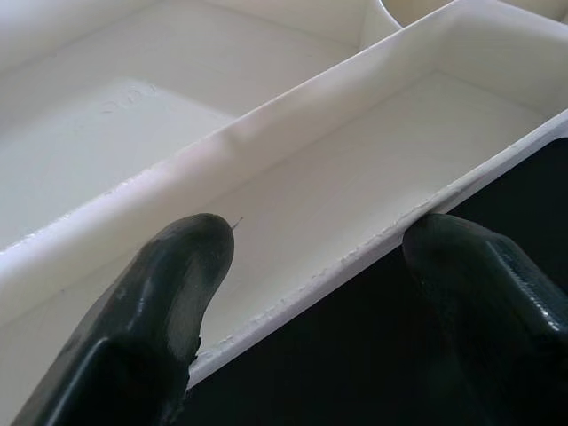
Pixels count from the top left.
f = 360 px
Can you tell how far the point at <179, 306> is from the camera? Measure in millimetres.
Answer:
68 mm
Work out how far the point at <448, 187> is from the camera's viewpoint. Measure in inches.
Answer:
4.0 in
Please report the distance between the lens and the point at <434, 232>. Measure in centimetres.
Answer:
8.7 cm
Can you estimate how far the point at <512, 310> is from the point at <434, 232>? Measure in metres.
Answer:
0.028 m
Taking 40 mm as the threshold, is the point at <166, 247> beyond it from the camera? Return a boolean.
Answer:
true
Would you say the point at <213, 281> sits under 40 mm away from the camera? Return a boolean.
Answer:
false
